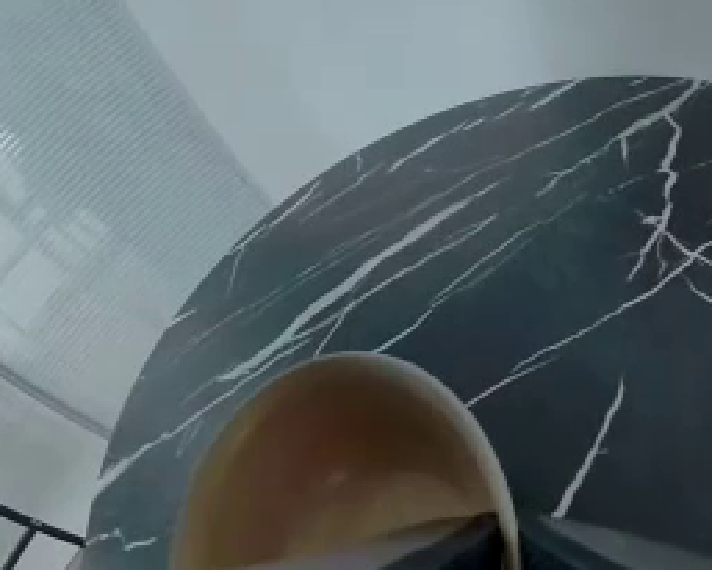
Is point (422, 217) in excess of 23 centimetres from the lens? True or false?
true
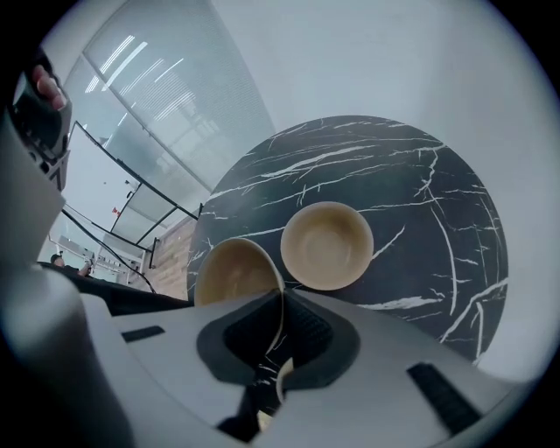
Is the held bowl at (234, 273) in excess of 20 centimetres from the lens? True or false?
false
